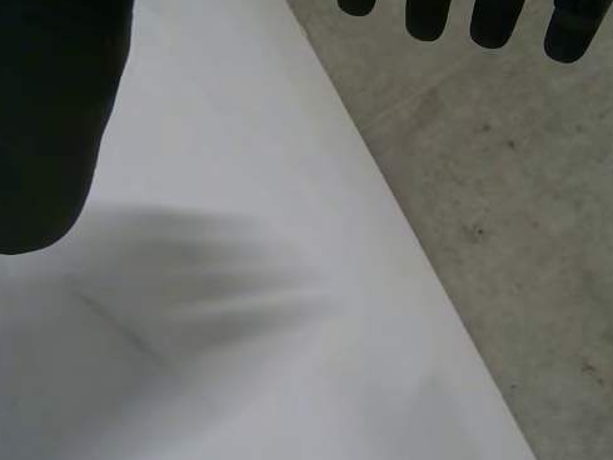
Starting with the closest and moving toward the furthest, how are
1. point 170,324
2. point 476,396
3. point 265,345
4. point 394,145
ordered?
point 170,324 < point 265,345 < point 476,396 < point 394,145

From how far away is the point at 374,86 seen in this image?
703 mm

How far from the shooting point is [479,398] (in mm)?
529

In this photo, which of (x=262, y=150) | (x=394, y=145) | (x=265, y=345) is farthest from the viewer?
(x=394, y=145)

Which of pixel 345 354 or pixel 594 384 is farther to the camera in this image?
pixel 594 384

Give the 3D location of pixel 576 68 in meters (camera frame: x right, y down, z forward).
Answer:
(0.328, -0.197, 0.570)

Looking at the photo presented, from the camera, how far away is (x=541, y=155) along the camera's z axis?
0.588 meters

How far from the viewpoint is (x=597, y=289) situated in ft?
1.821

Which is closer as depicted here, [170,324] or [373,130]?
[170,324]

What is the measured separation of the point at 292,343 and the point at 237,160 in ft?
0.448

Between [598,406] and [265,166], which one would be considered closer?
[265,166]

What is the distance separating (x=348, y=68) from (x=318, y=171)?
31.4cm

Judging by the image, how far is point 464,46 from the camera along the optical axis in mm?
639

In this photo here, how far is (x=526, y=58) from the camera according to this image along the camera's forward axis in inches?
23.60

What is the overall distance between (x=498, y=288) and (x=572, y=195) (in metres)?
0.144

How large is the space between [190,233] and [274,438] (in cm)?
11.3

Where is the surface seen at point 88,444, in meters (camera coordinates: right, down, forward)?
(-0.073, 0.072, 0.172)

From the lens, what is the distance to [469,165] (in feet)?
2.076

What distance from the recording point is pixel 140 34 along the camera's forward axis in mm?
336

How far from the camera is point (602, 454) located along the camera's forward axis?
0.549 meters

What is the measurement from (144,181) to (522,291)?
49.6 centimetres

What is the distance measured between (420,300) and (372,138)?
0.270 meters

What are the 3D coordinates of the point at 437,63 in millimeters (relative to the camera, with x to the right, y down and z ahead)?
(179, -229, 658)
